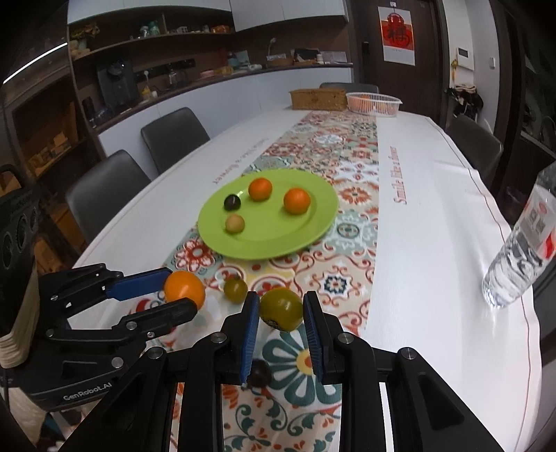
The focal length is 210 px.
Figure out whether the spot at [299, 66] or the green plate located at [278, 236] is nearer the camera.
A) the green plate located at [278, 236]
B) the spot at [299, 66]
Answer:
A
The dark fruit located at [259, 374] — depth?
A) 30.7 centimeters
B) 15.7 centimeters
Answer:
B
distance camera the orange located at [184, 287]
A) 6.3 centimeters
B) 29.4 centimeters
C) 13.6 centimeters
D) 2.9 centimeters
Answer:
C
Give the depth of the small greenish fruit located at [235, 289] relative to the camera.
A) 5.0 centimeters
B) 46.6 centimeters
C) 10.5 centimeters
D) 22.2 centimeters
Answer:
D
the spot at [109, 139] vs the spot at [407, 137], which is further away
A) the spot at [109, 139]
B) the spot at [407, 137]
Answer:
A
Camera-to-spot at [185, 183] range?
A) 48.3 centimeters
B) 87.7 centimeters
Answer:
A
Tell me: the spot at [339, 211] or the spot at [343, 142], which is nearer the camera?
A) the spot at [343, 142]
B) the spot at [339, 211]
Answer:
B
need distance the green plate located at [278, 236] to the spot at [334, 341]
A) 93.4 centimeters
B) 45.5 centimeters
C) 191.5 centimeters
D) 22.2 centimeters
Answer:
D
